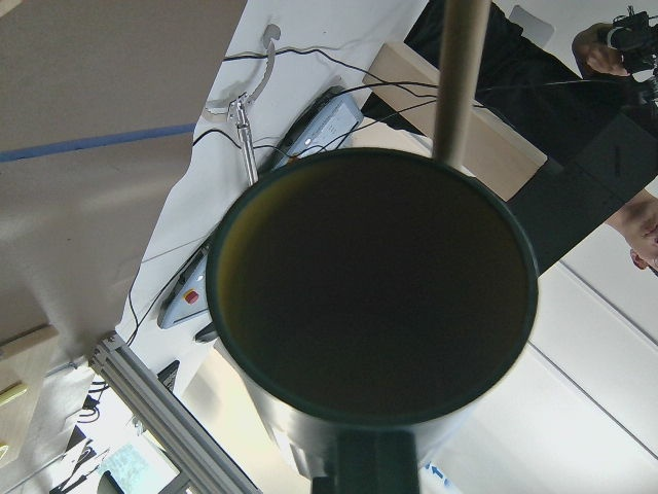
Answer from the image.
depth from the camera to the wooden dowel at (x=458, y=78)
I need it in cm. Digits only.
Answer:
11.8
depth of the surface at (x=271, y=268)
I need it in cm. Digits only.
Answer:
14.4
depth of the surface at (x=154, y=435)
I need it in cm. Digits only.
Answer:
66.3
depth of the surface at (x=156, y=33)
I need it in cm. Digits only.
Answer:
36.4
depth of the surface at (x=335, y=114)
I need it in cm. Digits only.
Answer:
95.5
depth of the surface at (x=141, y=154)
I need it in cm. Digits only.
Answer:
45.4
